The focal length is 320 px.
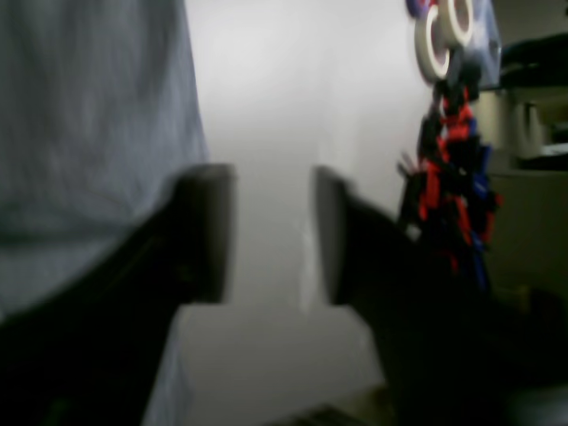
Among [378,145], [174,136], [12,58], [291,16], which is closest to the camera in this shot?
[12,58]

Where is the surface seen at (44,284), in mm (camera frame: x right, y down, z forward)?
(-128, 38, 167)

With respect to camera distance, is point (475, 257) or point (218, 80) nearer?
point (218, 80)

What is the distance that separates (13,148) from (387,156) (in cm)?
44.0

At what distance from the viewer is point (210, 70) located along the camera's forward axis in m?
0.25

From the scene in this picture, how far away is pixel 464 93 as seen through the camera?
62.7 cm

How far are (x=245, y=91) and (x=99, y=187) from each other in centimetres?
14.6

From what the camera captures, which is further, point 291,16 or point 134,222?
point 291,16

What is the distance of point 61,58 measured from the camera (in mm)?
171

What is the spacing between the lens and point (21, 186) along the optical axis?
15.7 centimetres

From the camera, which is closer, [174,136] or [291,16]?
[174,136]

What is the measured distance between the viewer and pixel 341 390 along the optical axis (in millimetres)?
397

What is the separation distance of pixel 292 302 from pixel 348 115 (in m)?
0.23

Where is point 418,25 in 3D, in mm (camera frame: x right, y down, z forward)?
(221, -309, 542)

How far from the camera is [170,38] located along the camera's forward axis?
222 millimetres

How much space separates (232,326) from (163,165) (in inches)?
5.62

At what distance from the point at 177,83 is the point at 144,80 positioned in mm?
25

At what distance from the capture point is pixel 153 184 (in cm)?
21.4

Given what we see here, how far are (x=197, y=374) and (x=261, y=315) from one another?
0.07 meters

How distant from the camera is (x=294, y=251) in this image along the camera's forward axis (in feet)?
1.09

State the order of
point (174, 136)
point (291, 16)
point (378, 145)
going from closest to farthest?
1. point (174, 136)
2. point (291, 16)
3. point (378, 145)

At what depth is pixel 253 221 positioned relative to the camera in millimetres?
286

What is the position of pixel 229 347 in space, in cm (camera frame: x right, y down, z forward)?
(-4.5, 11.2, 26.8)
